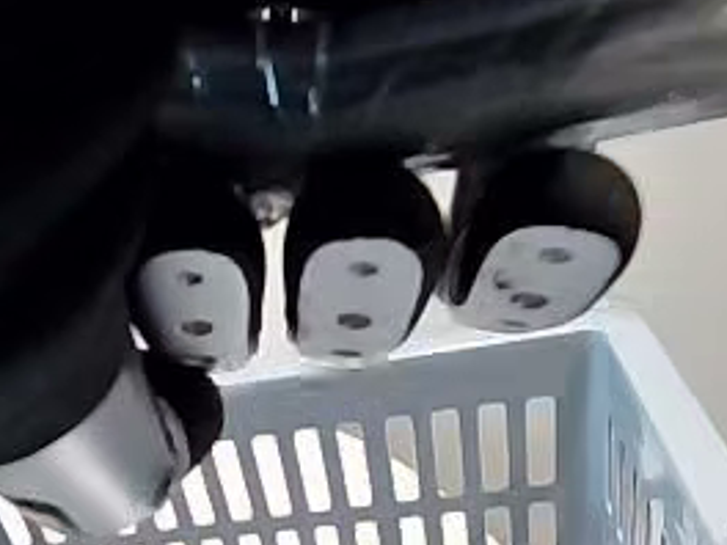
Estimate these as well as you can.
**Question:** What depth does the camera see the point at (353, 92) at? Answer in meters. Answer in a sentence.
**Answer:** In this image, the depth of the point at (353, 92) is roughly 0.074 meters.

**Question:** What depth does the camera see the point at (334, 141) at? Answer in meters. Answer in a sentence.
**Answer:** In this image, the depth of the point at (334, 141) is roughly 0.078 meters.

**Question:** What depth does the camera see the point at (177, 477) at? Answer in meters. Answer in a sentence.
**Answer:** In this image, the depth of the point at (177, 477) is roughly 0.106 meters.

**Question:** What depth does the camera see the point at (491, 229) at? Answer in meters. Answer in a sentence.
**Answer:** In this image, the depth of the point at (491, 229) is roughly 0.089 meters.

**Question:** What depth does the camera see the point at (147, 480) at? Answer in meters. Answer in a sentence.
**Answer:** In this image, the depth of the point at (147, 480) is roughly 0.100 meters.

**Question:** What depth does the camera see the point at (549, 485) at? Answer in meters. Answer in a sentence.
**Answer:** In this image, the depth of the point at (549, 485) is roughly 0.272 meters.

